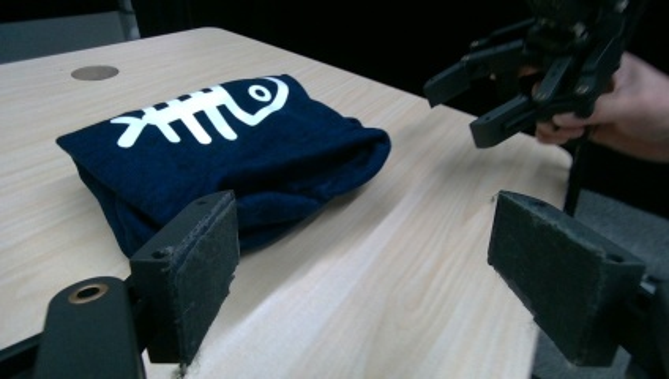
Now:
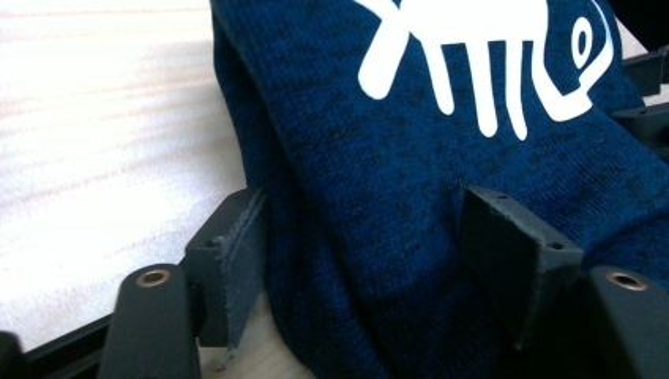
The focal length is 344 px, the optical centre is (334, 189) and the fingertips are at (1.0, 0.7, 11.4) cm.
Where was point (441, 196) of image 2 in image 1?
[177, 166]
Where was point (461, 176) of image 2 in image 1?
[192, 160]
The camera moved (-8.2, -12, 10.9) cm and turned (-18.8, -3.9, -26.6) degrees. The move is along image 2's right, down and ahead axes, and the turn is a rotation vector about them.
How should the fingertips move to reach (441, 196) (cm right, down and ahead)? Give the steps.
In image 1: (177, 166)
Lens distortion: small
With the camera's turn undone = (177, 166) rotated by (18.8, 3.9, 26.6) degrees = (244, -19)
Shift in y = -19 − 196 = -215 px
Pixels from centre = -19 − 189 = -208 px
Depth = (focal length × move down − pixels from centre × move ahead) / shift = (344 × (-12) − (-208) × 10.9) / (-215) = (-4128 − (-2267.2)) / (-215) = -1860.8 / (-215) = 8.7 cm
Right of the camera = (x − centre x) × depth / focal length = (441 − 334) × 8.7 / 344 = 2.7 cm
Down from the camera = (y − centre y) × depth / focal length = (196 − 189) × 8.7 / 344 = 0.2 cm
From the fingertips = (right, down, depth) − fingertips = (2.7, 0.2, 8.7) − (1.0, 0.7, 11.4) = (1.7, -0.5, -2.7) cm
Between the fingers? maybe
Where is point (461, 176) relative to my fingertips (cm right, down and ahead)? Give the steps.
In image 1: (192, 160)
Lens distortion: small
With the camera's turn undone = (192, 160) rotated by (18.8, 3.9, 26.6) degrees = (261, -19)
Shift in x = 261 − 461 = -200 px
Pixels from centre = 261 − 334 = -73 px
Depth = (focal length × move right − pixels from centre × move ahead) / shift = (344 × (-8.2) − (-73) × 10.9) / (-200) = (-2820.8 − (-795.7)) / (-200) = -2025.1 / (-200) = 10.1 cm
Right of the camera = (x − centre x) × depth / focal length = (461 − 334) × 10.1 / 344 = 3.7 cm
Down from the camera = (y − centre y) × depth / focal length = (176 − 189) × 10.1 / 344 = -0.4 cm
From the fingertips = (right, down, depth) − fingertips = (3.7, -0.4, 10.1) − (1.0, 0.7, 11.4) = (2.7, -1.1, -1.3) cm
Between the fingers? maybe
